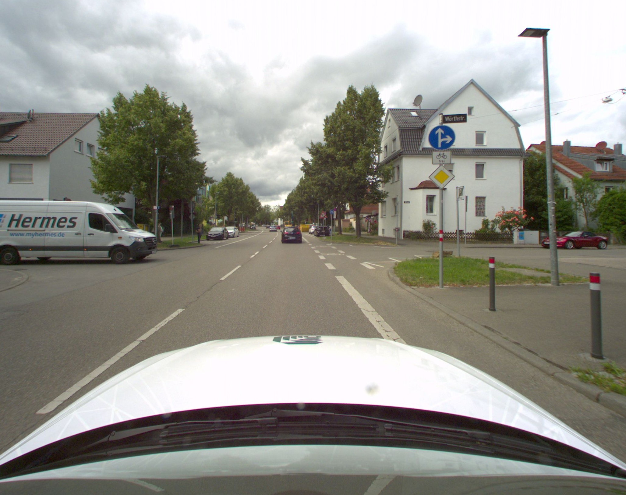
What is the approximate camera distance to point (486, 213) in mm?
27602

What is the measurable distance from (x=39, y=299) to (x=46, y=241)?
7.24 m

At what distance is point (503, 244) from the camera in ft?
76.1

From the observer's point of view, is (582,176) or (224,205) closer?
(582,176)

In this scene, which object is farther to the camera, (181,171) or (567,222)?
(567,222)

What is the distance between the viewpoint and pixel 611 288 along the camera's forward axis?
6.90 metres

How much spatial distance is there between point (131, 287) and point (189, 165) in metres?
15.4

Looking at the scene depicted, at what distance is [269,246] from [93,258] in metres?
11.4

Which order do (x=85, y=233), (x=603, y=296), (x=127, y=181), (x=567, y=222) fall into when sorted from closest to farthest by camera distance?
(x=603, y=296)
(x=85, y=233)
(x=127, y=181)
(x=567, y=222)

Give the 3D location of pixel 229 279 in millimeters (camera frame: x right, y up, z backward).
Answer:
(-2400, -877, -8331)

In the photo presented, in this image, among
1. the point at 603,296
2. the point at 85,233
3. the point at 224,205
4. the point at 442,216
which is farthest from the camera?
the point at 224,205

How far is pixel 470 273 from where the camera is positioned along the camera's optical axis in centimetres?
889

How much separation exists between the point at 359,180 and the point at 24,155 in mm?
25407

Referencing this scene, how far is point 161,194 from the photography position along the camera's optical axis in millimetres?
22103

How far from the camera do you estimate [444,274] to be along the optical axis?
8467 mm

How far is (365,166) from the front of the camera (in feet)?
81.0

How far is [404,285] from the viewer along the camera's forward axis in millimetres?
7378

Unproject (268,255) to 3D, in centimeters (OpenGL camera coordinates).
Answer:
(-233, -37, -1522)

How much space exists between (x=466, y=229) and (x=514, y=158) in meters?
7.61

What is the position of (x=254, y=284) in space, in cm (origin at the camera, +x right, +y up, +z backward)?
(-154, -93, -761)

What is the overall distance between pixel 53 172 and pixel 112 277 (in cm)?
1945

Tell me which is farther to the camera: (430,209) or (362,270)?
(430,209)

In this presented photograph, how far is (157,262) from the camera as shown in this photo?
12.1 metres
